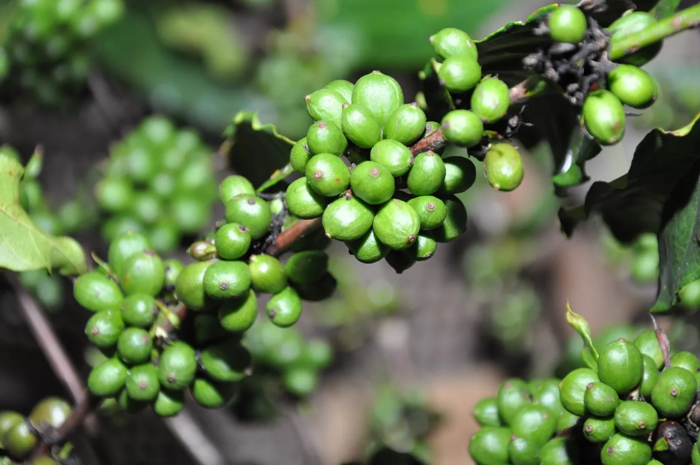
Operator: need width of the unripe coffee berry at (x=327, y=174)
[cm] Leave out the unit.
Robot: 1.2
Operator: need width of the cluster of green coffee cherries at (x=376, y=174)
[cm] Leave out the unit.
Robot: 5.2
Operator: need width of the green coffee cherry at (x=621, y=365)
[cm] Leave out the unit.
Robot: 1.2
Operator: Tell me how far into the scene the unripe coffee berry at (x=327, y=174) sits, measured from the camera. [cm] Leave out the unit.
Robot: 24.0
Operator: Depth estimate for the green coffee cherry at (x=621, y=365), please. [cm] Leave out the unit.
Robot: 25.1
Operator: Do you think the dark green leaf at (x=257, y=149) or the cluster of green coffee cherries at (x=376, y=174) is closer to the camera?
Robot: cluster of green coffee cherries
